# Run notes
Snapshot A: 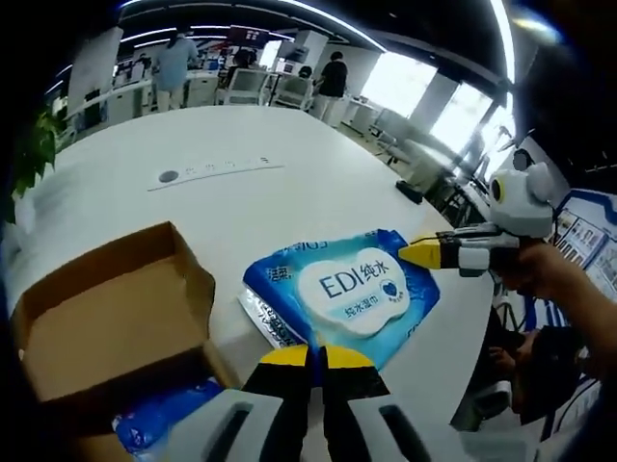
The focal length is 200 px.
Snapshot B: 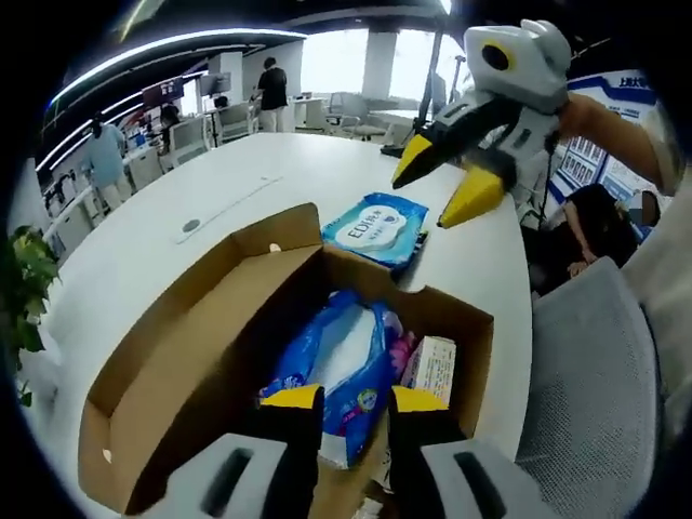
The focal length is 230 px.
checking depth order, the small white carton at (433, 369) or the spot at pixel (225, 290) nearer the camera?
the small white carton at (433, 369)
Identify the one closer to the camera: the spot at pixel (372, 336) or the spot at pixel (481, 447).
the spot at pixel (481, 447)
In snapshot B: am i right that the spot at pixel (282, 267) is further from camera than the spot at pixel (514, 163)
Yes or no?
yes
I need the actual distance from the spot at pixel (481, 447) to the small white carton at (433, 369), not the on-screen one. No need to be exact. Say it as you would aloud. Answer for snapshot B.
ten centimetres
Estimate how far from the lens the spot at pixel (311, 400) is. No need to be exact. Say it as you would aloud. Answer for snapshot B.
nine centimetres
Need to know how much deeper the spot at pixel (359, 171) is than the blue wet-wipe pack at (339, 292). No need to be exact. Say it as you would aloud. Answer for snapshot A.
thirty-nine centimetres
